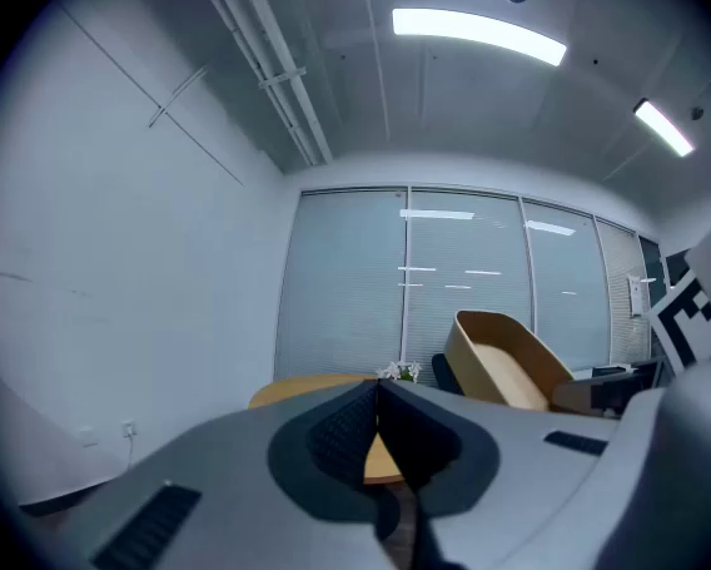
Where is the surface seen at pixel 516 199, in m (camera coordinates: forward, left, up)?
(1.297, -1.450, 0.805)

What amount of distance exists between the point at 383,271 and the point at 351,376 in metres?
0.797

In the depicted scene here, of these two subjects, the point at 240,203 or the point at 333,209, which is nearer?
the point at 240,203

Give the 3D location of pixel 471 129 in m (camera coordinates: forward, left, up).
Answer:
(1.485, -1.200, 1.706)

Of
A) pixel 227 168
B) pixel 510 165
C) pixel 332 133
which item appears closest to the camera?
pixel 227 168

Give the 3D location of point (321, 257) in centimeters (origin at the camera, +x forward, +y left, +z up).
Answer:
(154.7, 28.4, 22.7)

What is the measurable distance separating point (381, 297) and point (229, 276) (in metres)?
1.094

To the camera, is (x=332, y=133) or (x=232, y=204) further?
(x=332, y=133)

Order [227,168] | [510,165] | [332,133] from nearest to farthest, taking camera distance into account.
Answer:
[227,168]
[510,165]
[332,133]

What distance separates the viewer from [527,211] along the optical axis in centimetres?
125.6

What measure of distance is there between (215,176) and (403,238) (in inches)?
56.49

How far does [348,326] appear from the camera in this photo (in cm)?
140.8

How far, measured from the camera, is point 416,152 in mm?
1543

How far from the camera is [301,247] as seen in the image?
1598mm

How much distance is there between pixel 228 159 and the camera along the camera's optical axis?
1.107 metres

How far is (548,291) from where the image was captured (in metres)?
1.114

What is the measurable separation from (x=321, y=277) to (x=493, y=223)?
4.995 ft

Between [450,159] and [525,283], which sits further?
[450,159]

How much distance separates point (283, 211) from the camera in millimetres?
1679

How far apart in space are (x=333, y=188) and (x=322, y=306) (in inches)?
41.55

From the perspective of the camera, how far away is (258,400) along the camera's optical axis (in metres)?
0.692

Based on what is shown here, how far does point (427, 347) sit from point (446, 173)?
151.5cm

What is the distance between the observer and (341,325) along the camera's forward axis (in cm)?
142.0
